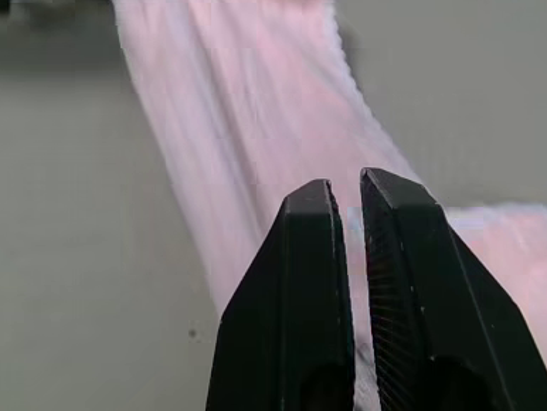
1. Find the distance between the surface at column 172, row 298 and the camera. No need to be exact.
Depth: 20 cm.
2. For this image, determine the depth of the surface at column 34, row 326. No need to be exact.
Close to 19 cm.
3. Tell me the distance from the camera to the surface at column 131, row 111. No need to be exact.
It's 26 cm away.
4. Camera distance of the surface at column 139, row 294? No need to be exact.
Approximately 20 cm.
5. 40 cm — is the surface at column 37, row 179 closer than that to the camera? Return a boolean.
true
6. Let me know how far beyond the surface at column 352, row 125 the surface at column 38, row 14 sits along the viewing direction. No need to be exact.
The surface at column 38, row 14 is 5 cm farther back.
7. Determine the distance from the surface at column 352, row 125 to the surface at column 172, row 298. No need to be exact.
Roughly 10 cm in a straight line.
